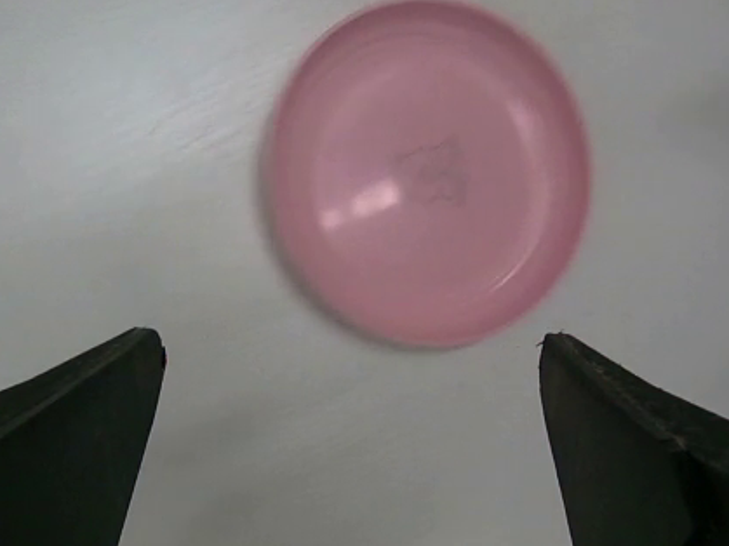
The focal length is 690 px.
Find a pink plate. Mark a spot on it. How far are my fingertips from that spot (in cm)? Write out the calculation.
Where the fingertips would meet: at (346, 347), depth ≈ 14.9 cm
Pink plate: at (425, 169), depth ≈ 40.6 cm
Ahead = object depth - fingertip depth = 40.6 - 14.9 = 25.7 cm
Right of the fingertips ≈ 3.7 cm
Down from the fingertips ≈ -7.7 cm
Straight-line distance = √(ahead² + right² + down²) = √(25.7² + 3.7² + (-7.7)²) = 27.1 cm
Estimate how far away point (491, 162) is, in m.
0.42
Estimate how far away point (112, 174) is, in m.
0.36
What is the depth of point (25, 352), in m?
0.35
